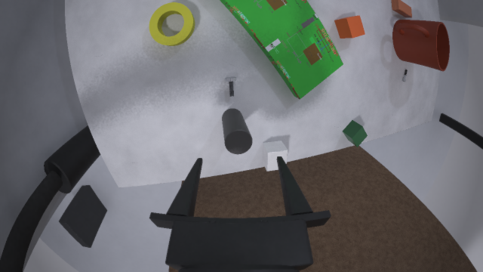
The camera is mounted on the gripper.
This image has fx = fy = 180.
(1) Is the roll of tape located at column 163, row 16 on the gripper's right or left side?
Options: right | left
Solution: left
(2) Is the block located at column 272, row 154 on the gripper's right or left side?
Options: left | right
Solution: right
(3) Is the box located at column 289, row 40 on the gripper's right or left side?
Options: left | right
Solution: right
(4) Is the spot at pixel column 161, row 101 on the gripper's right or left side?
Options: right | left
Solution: left
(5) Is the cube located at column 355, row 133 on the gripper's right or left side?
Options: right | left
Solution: right
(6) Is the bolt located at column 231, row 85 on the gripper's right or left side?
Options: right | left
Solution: left
